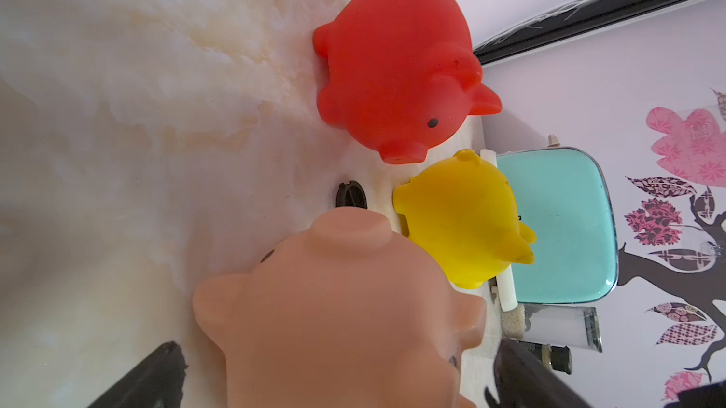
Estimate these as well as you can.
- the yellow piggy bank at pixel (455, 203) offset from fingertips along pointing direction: 18.2 cm
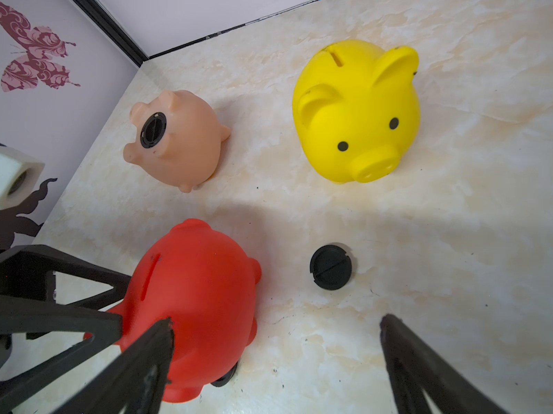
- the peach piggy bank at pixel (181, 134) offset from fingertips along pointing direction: 20.7 cm
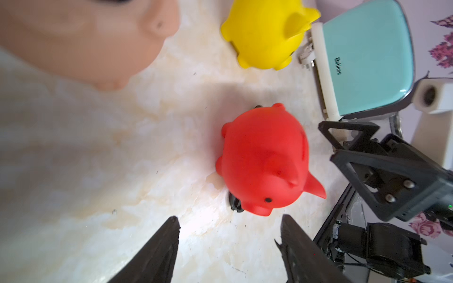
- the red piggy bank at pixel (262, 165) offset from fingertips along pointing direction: 5.8 cm
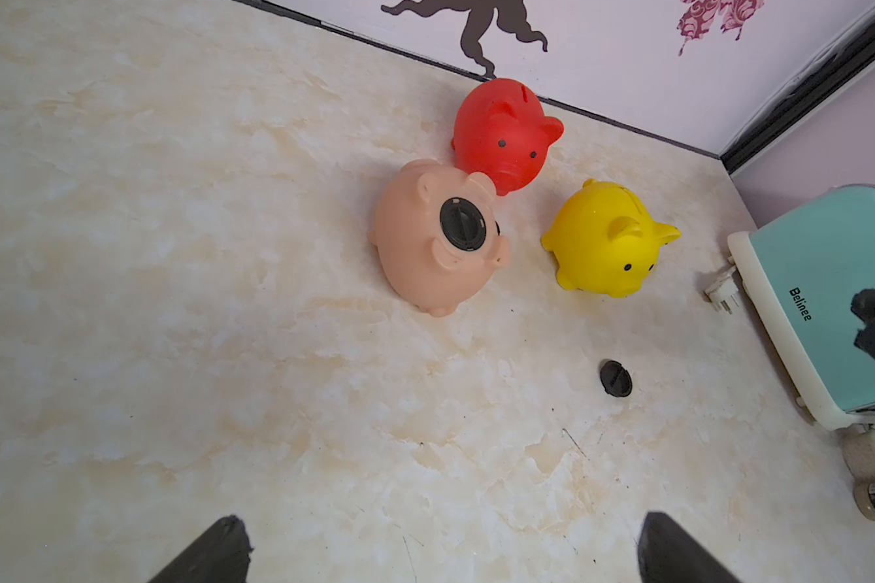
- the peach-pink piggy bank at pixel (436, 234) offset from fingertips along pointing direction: 25.3 cm
